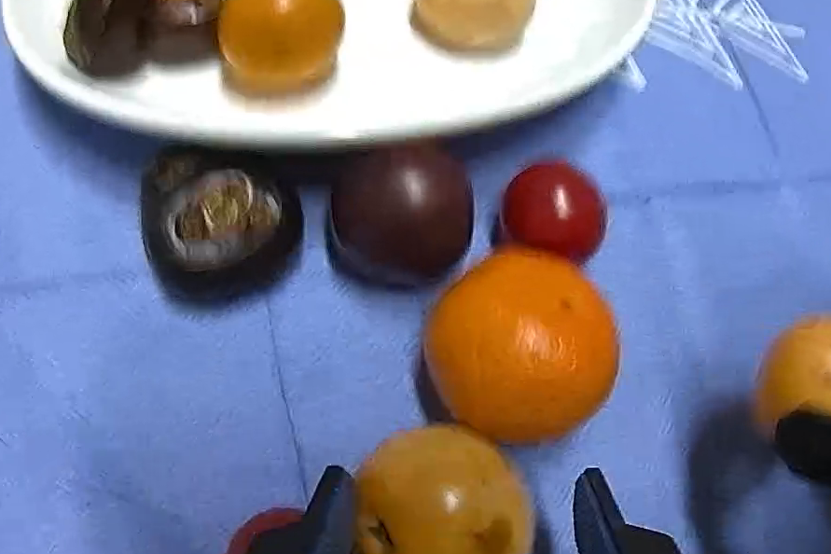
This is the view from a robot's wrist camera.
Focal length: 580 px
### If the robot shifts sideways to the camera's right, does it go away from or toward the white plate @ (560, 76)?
toward

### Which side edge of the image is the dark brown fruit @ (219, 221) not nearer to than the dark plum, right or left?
right

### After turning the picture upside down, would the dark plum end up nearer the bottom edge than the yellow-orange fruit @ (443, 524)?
yes

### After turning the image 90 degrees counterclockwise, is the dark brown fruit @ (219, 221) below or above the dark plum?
below

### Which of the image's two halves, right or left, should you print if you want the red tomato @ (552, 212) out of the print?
left

